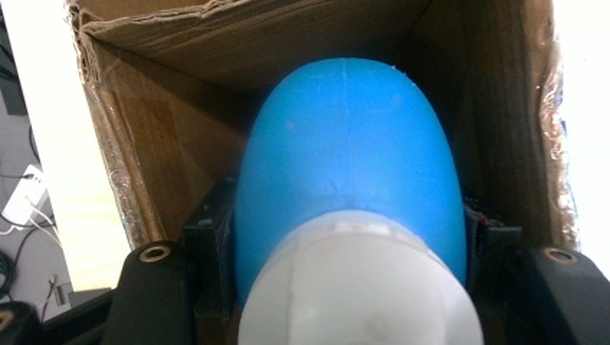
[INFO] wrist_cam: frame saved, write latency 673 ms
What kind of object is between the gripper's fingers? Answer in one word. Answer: Bottle
What's the distance to point (561, 84) from the camera position, in centimeters? Just the number. Answer: 6.2
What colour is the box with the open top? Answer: The box is brown.
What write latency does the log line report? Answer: The log line reports a write latency of 673 ms.
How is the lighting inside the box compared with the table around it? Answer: Darker inside the box
